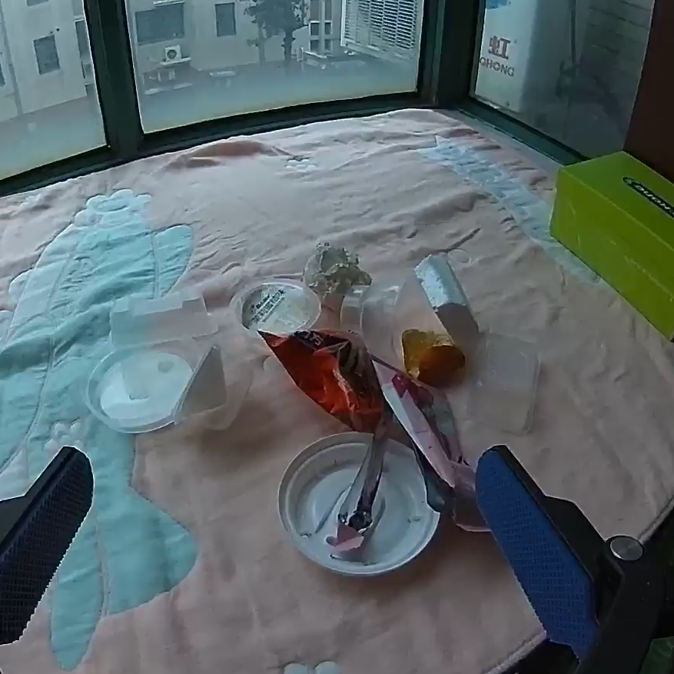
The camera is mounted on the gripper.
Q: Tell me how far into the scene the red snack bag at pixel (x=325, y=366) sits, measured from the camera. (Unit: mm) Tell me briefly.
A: From the lens, the red snack bag at pixel (x=325, y=366) is about 305mm away.
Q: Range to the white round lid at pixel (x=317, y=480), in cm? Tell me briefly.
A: From the lens, the white round lid at pixel (x=317, y=480) is about 28.5cm away.
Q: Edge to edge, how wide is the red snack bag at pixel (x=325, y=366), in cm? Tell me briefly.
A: Width-wise, the red snack bag at pixel (x=325, y=366) comes in at 4.5cm.
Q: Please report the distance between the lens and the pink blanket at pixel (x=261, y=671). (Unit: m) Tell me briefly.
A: The distance between the lens and the pink blanket at pixel (x=261, y=671) is 0.197m.
